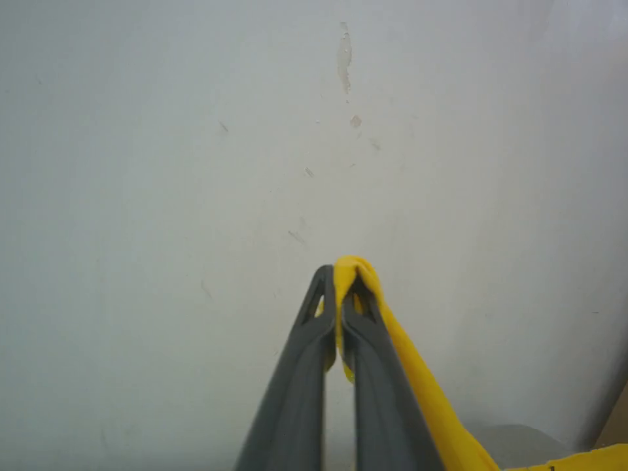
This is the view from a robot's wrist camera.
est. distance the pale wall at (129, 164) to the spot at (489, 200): 52.7 cm
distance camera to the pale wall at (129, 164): 40.8 cm
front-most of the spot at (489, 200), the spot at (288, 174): The spot at (288, 174)
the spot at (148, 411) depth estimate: 49.5 cm
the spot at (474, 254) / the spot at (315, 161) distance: 31.7 cm
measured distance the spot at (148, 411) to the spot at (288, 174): 40.3 cm
